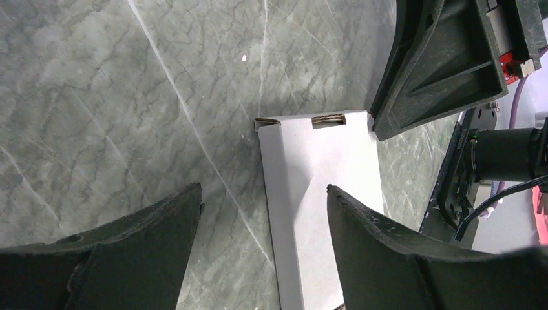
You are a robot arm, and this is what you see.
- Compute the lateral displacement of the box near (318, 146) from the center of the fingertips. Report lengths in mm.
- Right: 33 mm
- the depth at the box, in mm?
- 170 mm
